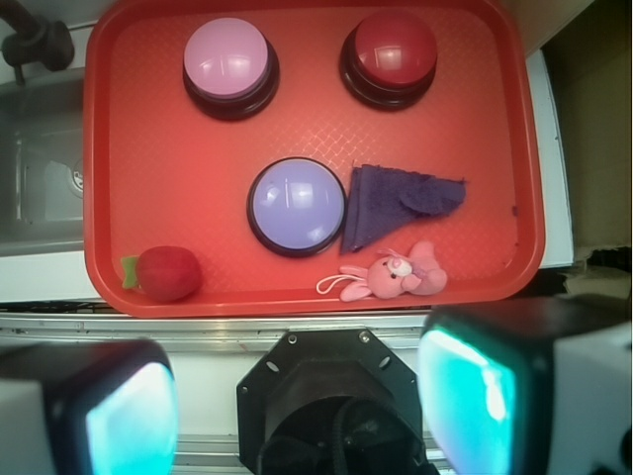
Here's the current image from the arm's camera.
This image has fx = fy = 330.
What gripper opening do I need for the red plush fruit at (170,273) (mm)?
42 mm
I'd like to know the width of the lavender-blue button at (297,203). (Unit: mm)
76 mm
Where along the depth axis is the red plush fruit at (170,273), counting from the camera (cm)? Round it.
24 cm
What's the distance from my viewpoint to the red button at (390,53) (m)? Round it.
0.26 m
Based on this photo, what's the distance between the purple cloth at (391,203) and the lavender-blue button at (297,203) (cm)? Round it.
8 cm
